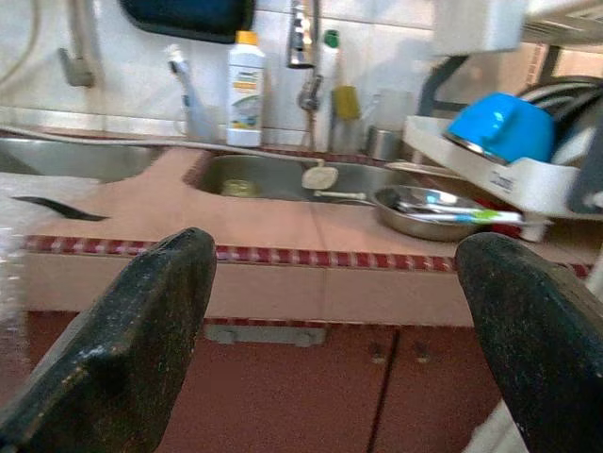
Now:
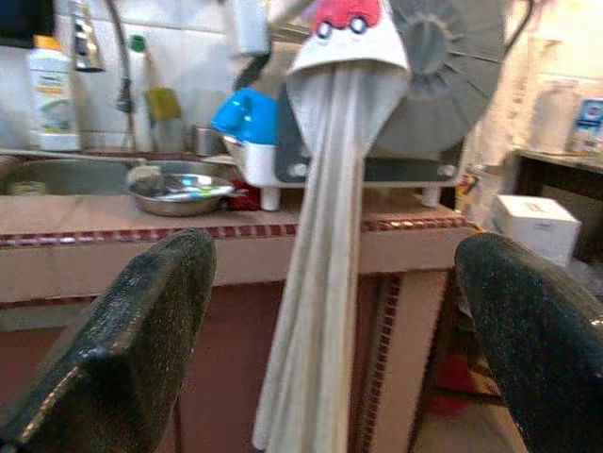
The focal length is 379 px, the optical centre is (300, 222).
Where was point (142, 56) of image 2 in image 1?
[336, 52]
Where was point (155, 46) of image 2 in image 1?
[345, 42]
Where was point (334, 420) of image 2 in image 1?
out of view
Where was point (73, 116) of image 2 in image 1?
[260, 112]
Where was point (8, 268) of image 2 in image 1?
[281, 286]
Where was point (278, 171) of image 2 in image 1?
[571, 198]
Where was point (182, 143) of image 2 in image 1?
[357, 145]
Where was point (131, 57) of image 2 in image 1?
[324, 52]
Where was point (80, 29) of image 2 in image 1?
[298, 24]
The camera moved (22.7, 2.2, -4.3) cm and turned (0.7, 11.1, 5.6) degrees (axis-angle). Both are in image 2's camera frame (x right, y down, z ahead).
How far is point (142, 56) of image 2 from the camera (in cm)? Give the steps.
In image 1: (336, 52)
Lens distortion: small
With the camera's turn undone = (336, 52) rotated by (-0.7, -11.1, -5.6) degrees = (246, 58)
Parallax in x = 246 - 142 = 104 px
Pixels from centre = 246 - 300 = -54 px
Depth = (focal length × move right - pixels from centre × move ahead) / parallax = (379 × 22.7 - (-54) × (-4.3)) / 104 = (8603.3 - 232.2) / 104 = 8371.1 / 104 = 80.5 cm
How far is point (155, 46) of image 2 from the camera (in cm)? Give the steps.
In image 1: (345, 42)
Lens distortion: small
With the camera's turn undone = (345, 42) rotated by (-0.7, -11.1, -5.6) degrees = (254, 48)
Parallax in x = 254 - 155 = 99 px
Pixels from centre = 254 - 300 = -46 px
Depth = (focal length × move right - pixels from centre × move ahead) / parallax = (379 × 22.7 - (-46) × (-4.3)) / 99 = (8603.3 - 197.8) / 99 = 8405.5 / 99 = 84.9 cm
